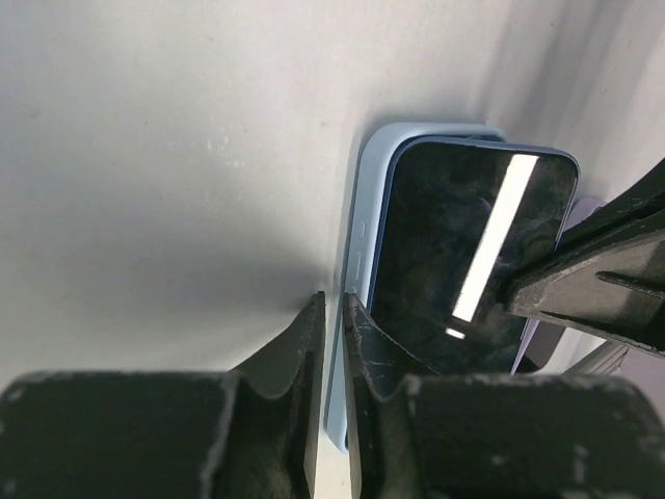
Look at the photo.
How far back from the lens is the spot at column 264, row 109, in centimeters? Number only.
10.7
how far is it the spot at column 59, row 207 to the spot at column 228, row 325
Report lengths in centimeters. Number only.
5.9
What's the depth of the spot at column 59, row 207 in this frame, in centimeters? Number only.
8.6
Could you estimate how far the spot at column 249, row 247 is from the camera, in centimeters? Number only.
12.2
Looking at this photo, is the spot at column 228, row 325 farther from the camera than the spot at column 92, row 449? (Y/N)
Y
